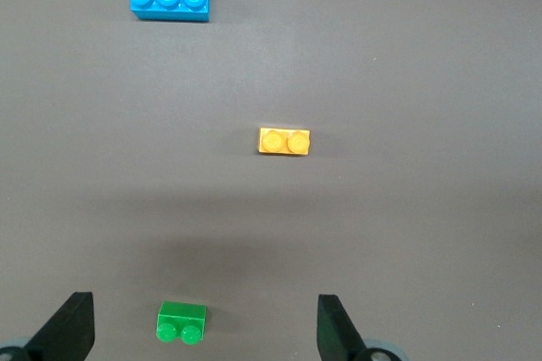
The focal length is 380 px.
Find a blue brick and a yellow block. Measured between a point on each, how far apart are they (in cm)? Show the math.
Blue brick: at (166, 2), depth: about 45.0 cm
Yellow block: at (274, 140), depth: about 47.1 cm
Difference across the image: about 21.0 cm
Depth difference = 47.1 - 45.0 = 2.1 cm
Total distance = sqrt(difference across the image^2 + depth difference^2) = sqrt(21.0^2 + 2.1^2) = 21.1 cm
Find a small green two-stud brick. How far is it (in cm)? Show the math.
Location: (179, 319)
Edges: (158, 320), (204, 325)
Apparent size = sqrt((204 - 158)^2 + (325 - 320)^2) = 46 px
Actual size: about 6.1 cm
Depth = focal length * actual size / apparent size = 380 * 6.1 / 46 = 50.4 cm
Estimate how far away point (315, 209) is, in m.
0.528
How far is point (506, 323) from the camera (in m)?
0.556
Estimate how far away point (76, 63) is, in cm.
49.8
